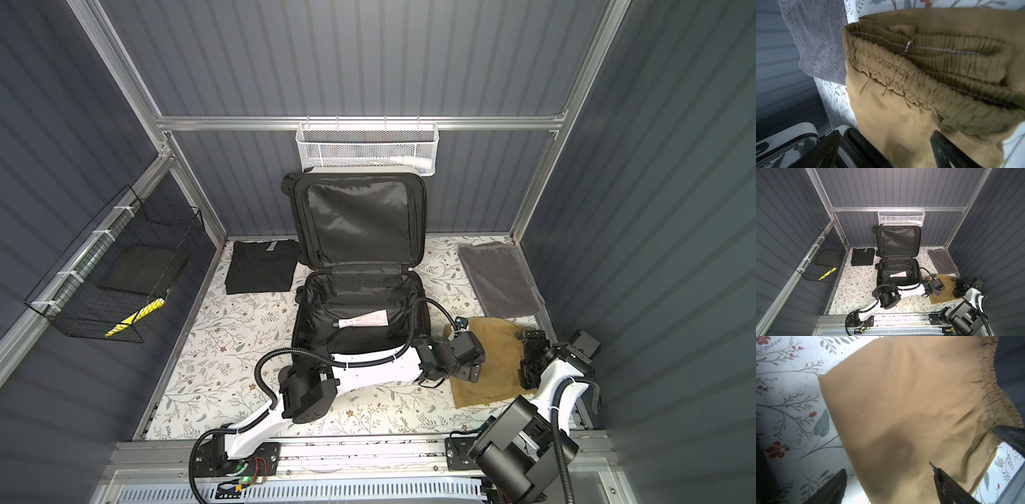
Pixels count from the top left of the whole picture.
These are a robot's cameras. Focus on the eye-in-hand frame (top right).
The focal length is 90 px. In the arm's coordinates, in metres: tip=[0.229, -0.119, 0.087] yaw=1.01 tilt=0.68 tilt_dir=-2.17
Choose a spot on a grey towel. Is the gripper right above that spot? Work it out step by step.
Grey towel: at (817, 36)
Where the gripper would land: (905, 110)
Error right in the picture ≈ -0.229 m
Error up in the picture ≈ 0.082 m
Picture right, in the arm's axes = (cos(yaw), sin(yaw)) = (cos(1.01), sin(1.01)) = (0.532, 0.847)
Picture up, in the arm's axes = (-sin(yaw), cos(yaw)) = (-0.847, 0.532)
Move = error right × picture right + error up × picture up = -0.229 × (0.532, 0.847) + 0.082 × (-0.847, 0.532) = (-0.191, -0.150) m
New position = tip + move = (0.229, -0.119) + (-0.191, -0.150) = (0.038, -0.269) m
Distance to move = √((-0.191)² + (-0.150)²) = 0.243 m
Lined up (within 0.02 m)? 0.243 ≥ 0.02, so no
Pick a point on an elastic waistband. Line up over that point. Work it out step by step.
Elastic waistband: at (901, 81)
Where the gripper would land: (905, 110)
Error right in the picture ≈ -0.003 m
Error up in the picture ≈ 0.044 m
Picture right, in the arm's axes = (cos(yaw), sin(yaw)) = (cos(1.01), sin(1.01)) = (0.532, 0.847)
Picture up, in the arm's axes = (-sin(yaw), cos(yaw)) = (-0.847, 0.532)
Move = error right × picture right + error up × picture up = -0.003 × (0.532, 0.847) + 0.044 × (-0.847, 0.532) = (-0.039, 0.021) m
New position = tip + move = (0.229, -0.119) + (-0.039, 0.021) = (0.190, -0.098) m
Distance to move = √((-0.039)² + 0.021²) = 0.044 m
Lined up before moving (within 0.02 m)? 0.044 ≥ 0.02, so no
